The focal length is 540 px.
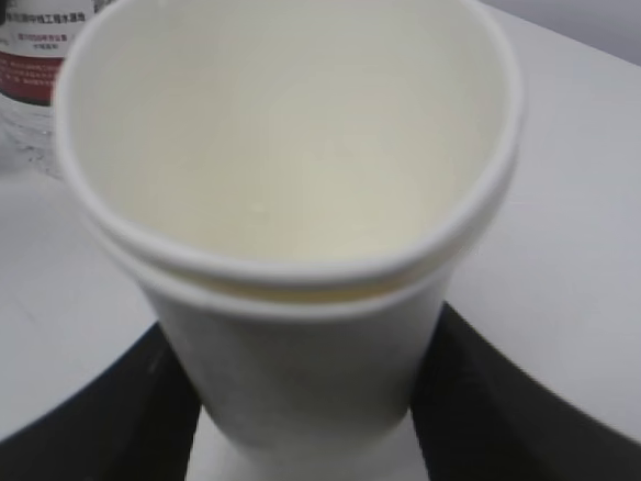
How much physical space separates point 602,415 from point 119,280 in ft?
0.525

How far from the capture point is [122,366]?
0.293ft

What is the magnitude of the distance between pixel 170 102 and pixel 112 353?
100 mm

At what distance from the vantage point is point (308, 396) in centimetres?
8.6

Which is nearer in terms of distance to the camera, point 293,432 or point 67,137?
point 67,137

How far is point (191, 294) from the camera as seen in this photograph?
0.064m

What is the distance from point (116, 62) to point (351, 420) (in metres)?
0.073

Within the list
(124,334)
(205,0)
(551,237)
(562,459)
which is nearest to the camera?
(562,459)

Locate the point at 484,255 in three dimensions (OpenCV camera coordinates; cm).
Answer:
(6.4, 0.6, 21.3)

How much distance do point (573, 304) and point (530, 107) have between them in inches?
5.81

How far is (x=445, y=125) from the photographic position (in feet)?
0.303

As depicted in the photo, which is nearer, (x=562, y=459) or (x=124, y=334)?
(x=562, y=459)

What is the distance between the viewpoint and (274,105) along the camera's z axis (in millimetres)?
107

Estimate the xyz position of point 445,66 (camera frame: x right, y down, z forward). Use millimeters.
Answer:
(20, -28, 87)

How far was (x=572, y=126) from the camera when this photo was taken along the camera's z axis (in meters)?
0.293

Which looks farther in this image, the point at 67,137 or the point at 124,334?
the point at 124,334

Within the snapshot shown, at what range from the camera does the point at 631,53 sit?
39.4cm

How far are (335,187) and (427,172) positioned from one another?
0.085ft

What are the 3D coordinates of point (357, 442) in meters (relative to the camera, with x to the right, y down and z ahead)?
(0.008, 0.042, 0.114)

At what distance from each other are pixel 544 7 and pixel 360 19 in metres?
0.395

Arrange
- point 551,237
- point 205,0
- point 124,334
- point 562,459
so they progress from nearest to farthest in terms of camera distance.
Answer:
point 562,459
point 205,0
point 124,334
point 551,237

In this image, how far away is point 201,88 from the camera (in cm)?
9.8

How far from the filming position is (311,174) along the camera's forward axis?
0.393 feet
